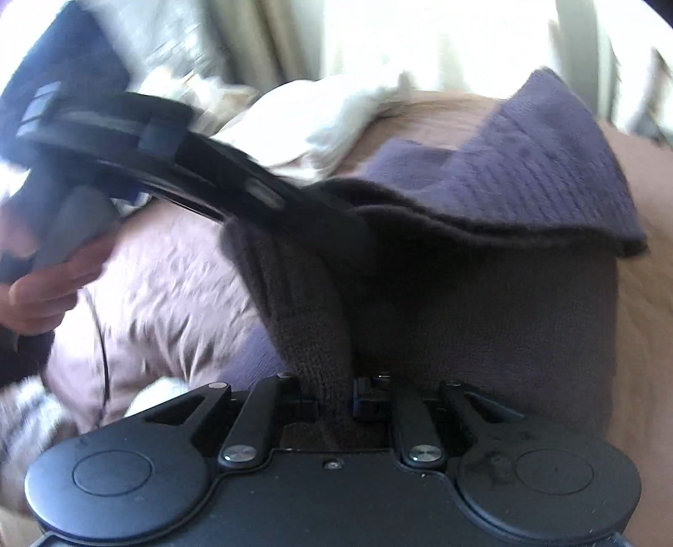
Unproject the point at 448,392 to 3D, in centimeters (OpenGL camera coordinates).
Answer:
(3.4, -3.0, -8.3)

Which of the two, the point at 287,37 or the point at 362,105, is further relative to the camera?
the point at 287,37

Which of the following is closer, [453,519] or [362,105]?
[453,519]

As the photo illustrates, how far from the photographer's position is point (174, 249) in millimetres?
333

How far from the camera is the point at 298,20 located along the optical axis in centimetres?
96.3

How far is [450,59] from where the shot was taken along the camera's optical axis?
659 mm

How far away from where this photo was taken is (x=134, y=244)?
1.258ft

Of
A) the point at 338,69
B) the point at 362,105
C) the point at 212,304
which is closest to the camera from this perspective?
the point at 212,304

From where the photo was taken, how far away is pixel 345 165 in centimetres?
41.9

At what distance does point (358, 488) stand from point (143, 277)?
34.7 centimetres

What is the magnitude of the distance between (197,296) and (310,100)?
1.196 ft

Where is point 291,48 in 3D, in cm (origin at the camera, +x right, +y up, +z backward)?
(-16.5, 102.2, -103.8)

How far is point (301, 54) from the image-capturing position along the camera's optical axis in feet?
3.552

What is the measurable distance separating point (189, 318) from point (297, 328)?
0.176 metres

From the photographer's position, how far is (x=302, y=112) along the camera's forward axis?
421 mm

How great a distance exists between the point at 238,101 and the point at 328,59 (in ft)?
1.660

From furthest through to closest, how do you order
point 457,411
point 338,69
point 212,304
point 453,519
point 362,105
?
point 338,69 > point 362,105 > point 212,304 > point 457,411 > point 453,519

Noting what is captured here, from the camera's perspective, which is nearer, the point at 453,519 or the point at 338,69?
the point at 453,519

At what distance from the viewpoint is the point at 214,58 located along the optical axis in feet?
3.040

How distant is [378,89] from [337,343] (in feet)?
1.612

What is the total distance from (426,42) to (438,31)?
5.1cm

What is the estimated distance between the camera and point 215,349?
0.220 meters

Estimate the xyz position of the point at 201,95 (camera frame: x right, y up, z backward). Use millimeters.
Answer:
(-253, 381, -496)
